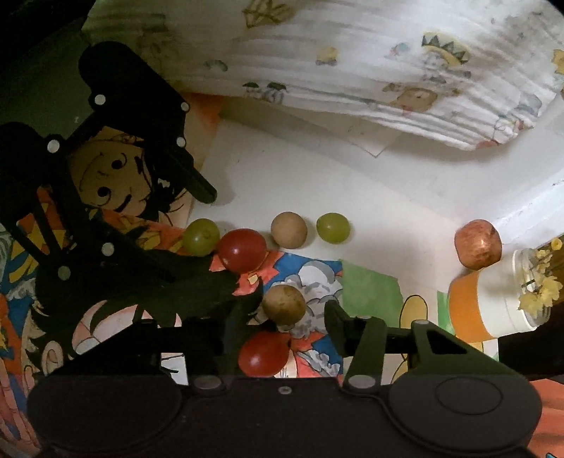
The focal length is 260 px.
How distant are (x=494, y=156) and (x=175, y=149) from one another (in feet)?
0.979

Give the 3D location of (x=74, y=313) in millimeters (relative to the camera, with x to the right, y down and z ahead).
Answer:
(-137, 46, 127)

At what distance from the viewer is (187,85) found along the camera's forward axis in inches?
7.18

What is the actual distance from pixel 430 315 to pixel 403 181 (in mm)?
148

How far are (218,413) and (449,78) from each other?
0.212m

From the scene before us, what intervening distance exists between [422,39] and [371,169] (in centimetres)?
15.9

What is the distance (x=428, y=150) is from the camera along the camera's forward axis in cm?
22.6

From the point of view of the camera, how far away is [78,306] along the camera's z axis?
0.130 m

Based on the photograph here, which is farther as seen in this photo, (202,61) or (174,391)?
(202,61)

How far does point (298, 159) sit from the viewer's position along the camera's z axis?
24.1 centimetres

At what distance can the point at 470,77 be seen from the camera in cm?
12.3

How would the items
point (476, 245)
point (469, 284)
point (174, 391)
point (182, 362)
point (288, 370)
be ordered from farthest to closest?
point (476, 245)
point (469, 284)
point (288, 370)
point (182, 362)
point (174, 391)

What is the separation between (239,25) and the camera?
13.1cm

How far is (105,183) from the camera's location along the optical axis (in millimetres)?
167

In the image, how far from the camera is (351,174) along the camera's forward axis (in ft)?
0.853

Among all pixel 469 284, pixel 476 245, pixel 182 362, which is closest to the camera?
pixel 182 362

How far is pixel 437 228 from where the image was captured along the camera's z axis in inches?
11.15

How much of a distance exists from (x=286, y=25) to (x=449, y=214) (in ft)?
0.945

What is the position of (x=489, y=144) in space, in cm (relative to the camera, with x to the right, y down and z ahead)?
(18.5, -8.9, 17.3)

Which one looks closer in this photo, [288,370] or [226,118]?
[288,370]

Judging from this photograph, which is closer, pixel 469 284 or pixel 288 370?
pixel 288 370

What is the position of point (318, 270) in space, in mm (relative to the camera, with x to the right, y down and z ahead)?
(26, 21, 203)

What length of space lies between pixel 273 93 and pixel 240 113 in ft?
0.183
